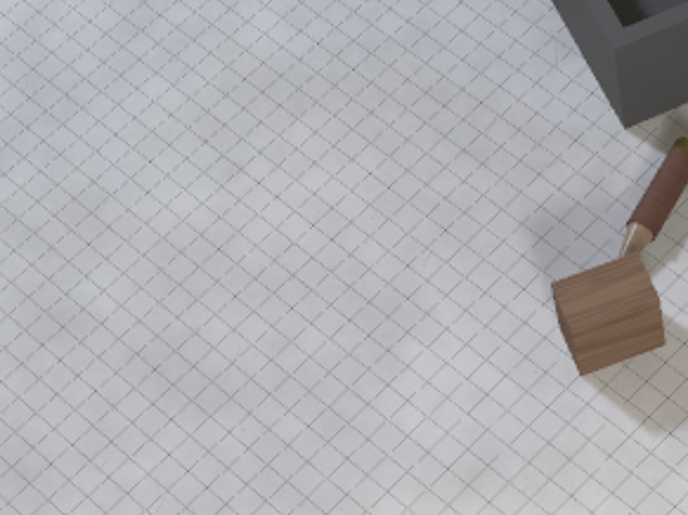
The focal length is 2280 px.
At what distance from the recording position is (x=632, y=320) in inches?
46.97

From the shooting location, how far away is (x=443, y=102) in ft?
4.39

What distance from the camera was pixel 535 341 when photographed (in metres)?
1.24

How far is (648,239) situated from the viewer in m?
1.25

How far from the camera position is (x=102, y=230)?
1333mm
